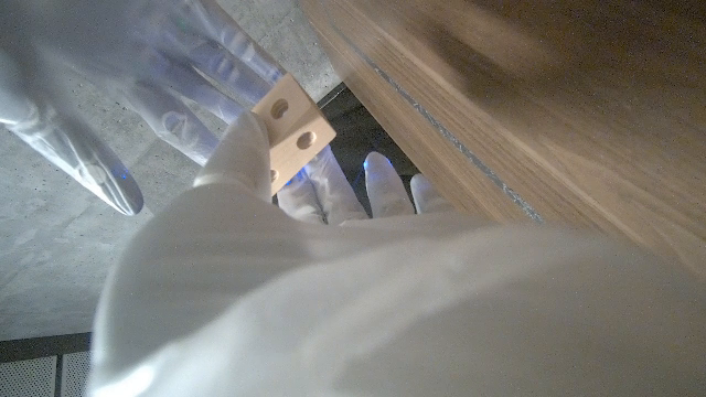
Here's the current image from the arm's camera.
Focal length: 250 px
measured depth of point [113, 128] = 633mm
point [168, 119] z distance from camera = 165mm
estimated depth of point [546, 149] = 169mm
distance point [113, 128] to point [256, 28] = 437mm
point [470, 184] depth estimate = 338mm
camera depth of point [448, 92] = 239mm
